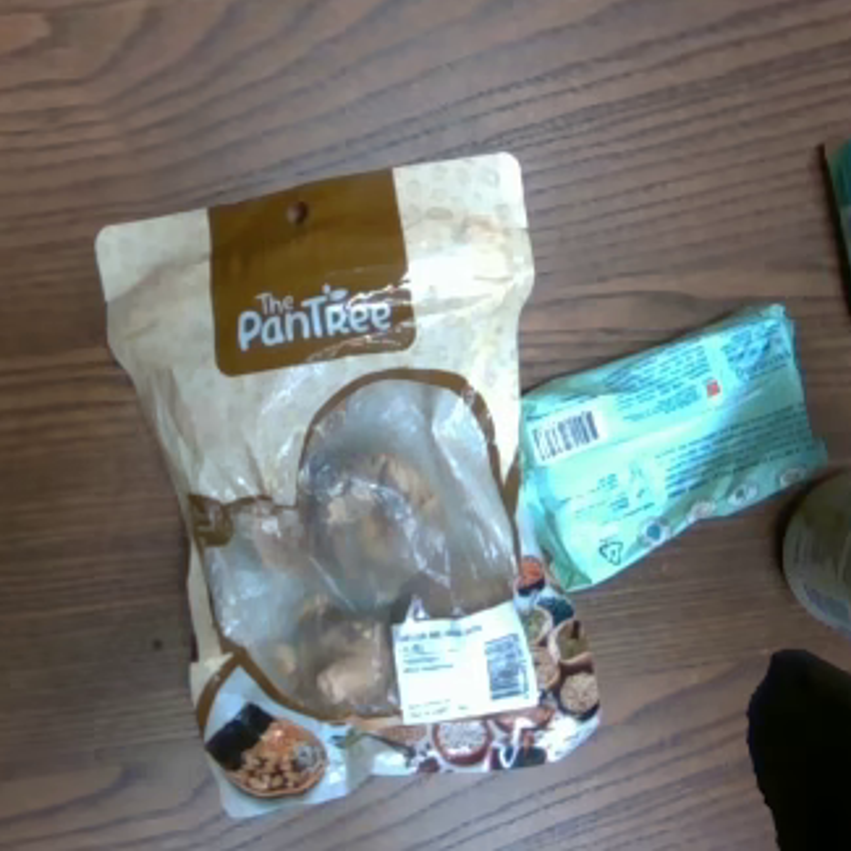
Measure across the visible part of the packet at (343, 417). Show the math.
Actual size: about 21.4 cm
Edge pixels: (302, 187), (408, 772)
Apparent size = sqrt((408 - 302)^2 + (772 - 187)^2) = 595 px
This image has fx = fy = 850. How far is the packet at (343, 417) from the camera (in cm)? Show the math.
Distance from the camera = focal length * actual size / apparent size = 850 * 21.4 / 595 = 30.6 cm
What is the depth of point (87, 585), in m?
0.32
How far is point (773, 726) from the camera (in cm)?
9.2
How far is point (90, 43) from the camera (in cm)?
31.0
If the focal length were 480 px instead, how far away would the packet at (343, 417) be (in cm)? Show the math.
Distance from the camera = focal length * actual size / apparent size = 480 * 21.4 / 595 = 17.3 cm
